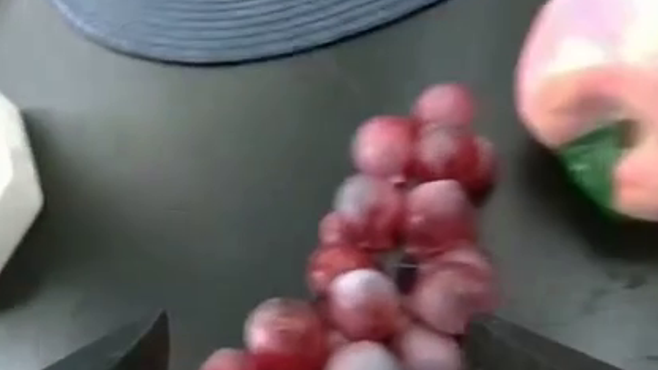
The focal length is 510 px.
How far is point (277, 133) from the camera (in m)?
0.201
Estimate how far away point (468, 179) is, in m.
0.146
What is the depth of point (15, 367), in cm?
21.5
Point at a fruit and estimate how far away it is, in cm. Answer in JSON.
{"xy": [287, 332], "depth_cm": 12.3}
